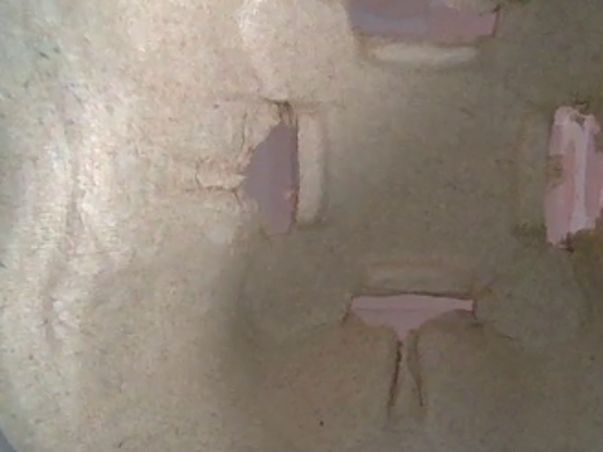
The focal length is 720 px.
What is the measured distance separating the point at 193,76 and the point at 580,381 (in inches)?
2.61

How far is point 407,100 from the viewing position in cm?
10.8

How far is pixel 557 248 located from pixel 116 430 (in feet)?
0.226

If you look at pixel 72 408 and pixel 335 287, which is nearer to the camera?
pixel 72 408

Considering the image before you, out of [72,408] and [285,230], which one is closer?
[72,408]

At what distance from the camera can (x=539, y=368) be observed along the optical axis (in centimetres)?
9.9

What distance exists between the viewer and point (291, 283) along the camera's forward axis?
108 millimetres

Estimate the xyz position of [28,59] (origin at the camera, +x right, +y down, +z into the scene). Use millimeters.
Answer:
(-29, -18, 84)

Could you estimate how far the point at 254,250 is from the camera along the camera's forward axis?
107 millimetres

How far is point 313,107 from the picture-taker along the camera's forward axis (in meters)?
0.107

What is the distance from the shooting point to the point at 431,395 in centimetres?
9.6

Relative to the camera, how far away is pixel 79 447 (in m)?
0.088

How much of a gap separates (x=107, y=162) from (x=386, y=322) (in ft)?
0.149

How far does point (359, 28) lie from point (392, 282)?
0.037 metres

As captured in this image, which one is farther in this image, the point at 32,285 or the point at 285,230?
the point at 285,230

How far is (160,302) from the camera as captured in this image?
9.7 cm

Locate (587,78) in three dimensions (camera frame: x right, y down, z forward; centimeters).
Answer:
(4.0, -2.1, 9.8)
